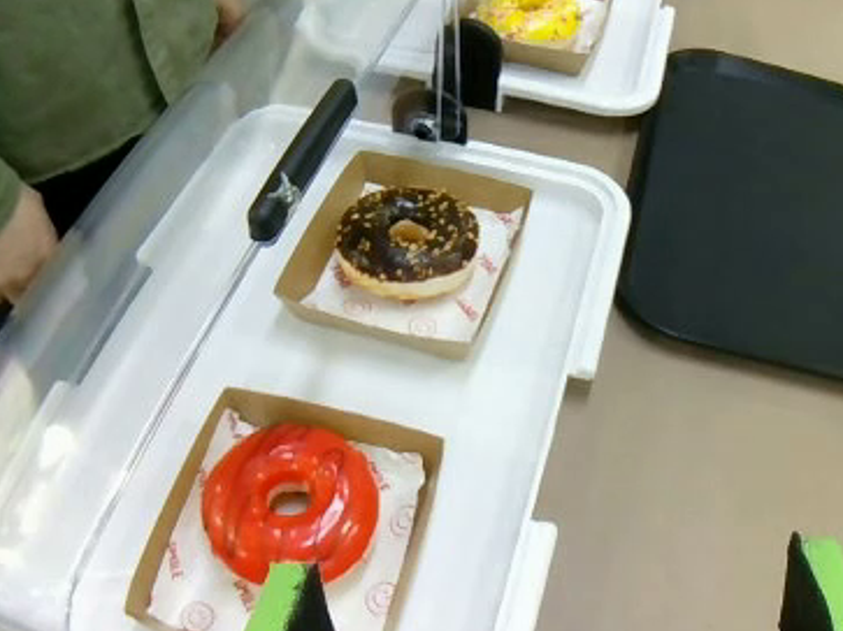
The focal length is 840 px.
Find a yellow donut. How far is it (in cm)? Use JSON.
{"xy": [526, 8], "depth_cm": 72.3}
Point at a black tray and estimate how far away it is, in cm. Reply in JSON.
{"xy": [788, 244], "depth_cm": 60.2}
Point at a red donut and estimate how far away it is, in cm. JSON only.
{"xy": [277, 460], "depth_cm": 42.2}
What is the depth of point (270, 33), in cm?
44.6
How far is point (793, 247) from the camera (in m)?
0.60
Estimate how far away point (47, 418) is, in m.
0.28
